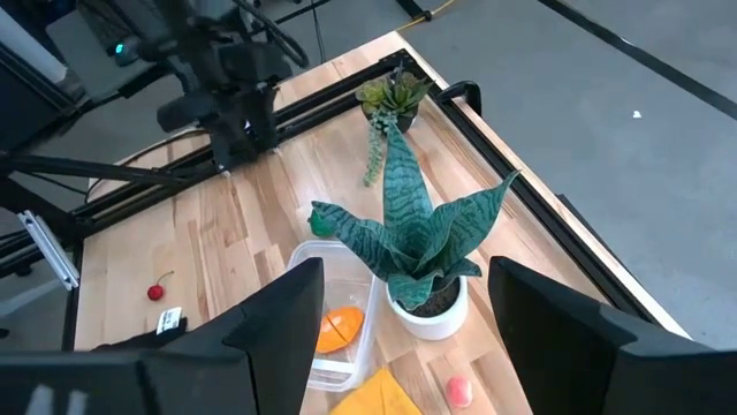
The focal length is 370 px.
Before approaching the white pot seen at column 435, row 327, the arm must first move 2 inches right and 9 inches down.
The green plant seen at column 416, row 238 sits 11 inches from the gripper's fingertips.
Compared with the fingertips, the orange toy vegetable seen at column 341, row 321 sits off to the side by 2 inches left.
The remaining forward travel before the fingers are even with the white pot seen at column 435, row 327 is 10 inches.
